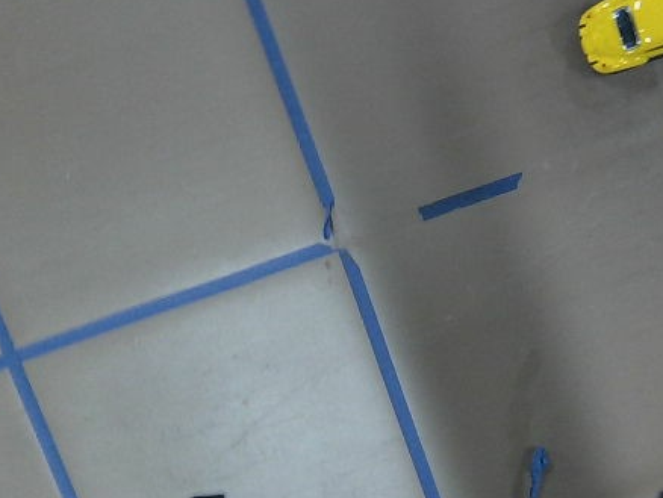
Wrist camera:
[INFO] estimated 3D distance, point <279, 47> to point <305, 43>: 1.7cm
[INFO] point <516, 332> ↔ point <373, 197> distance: 13.8cm
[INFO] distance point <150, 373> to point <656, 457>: 36.4cm
